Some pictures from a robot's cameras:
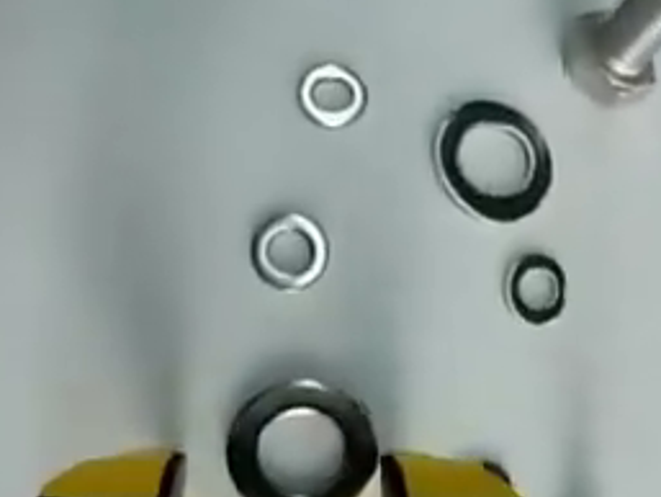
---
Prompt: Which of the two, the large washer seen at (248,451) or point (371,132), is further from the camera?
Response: Point (371,132).

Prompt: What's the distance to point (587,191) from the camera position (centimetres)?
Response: Around 14.4 cm.

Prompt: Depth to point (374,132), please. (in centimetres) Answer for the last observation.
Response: Around 14.2 cm.

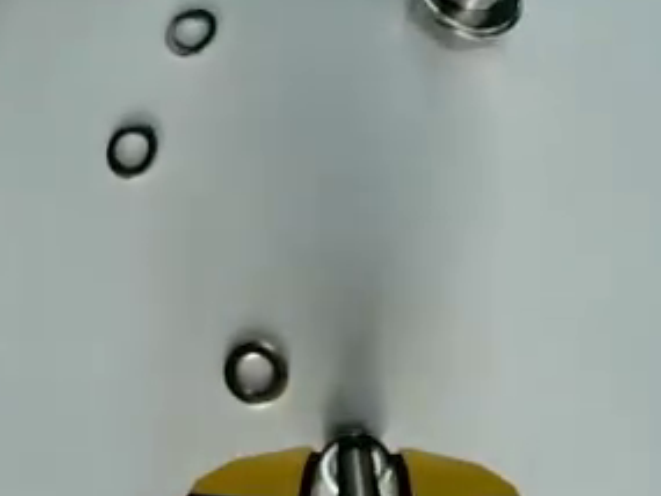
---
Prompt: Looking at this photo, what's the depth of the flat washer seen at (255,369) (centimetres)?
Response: Around 14.1 cm.

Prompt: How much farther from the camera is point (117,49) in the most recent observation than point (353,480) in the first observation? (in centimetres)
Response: 3.4 cm.

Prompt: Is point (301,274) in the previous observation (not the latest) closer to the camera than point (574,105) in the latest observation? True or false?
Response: True.

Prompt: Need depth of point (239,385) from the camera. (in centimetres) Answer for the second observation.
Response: Around 14.1 cm.

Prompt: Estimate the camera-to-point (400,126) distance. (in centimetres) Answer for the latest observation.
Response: Around 15.1 cm.

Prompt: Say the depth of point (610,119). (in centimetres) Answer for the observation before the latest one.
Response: Around 15.1 cm.

